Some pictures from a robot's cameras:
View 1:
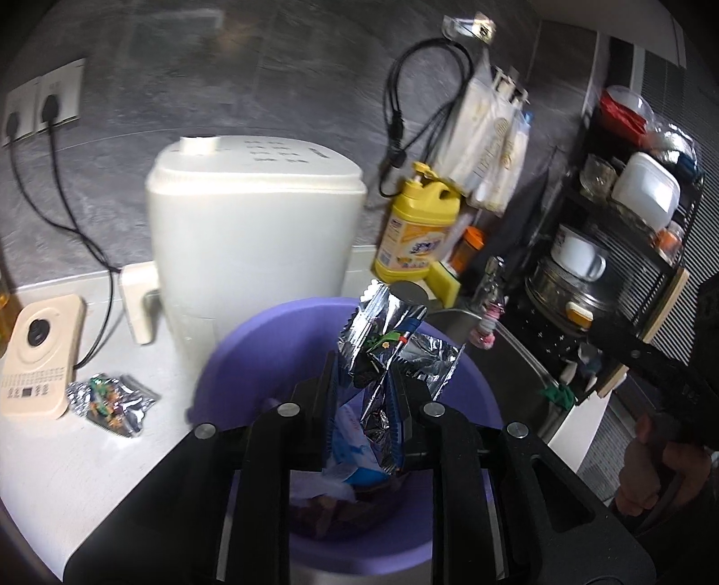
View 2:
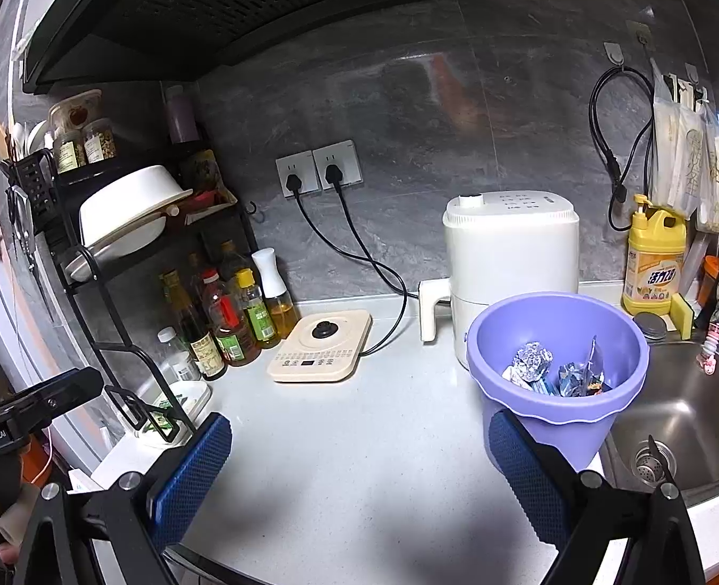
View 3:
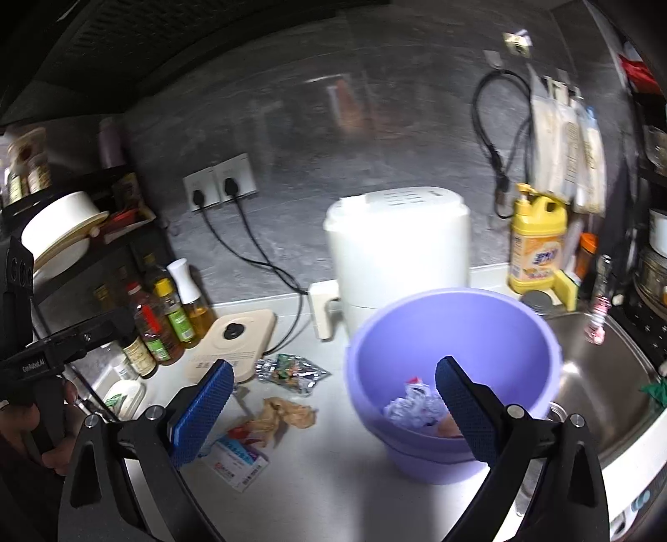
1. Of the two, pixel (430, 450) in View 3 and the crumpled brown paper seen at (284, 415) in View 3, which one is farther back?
crumpled brown paper seen at (284, 415) in View 3
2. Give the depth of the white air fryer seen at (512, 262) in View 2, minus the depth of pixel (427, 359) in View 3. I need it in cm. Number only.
8.5
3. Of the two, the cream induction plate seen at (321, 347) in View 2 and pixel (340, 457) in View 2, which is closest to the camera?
pixel (340, 457) in View 2
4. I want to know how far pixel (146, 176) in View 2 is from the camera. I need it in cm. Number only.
39.9
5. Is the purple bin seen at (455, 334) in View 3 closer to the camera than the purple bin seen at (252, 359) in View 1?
Nope
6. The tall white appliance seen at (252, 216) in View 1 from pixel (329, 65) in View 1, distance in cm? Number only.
30.7
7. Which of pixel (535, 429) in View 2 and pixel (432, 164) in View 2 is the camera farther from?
pixel (432, 164) in View 2
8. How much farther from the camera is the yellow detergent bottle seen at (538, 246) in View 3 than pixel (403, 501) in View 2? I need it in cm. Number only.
8.6
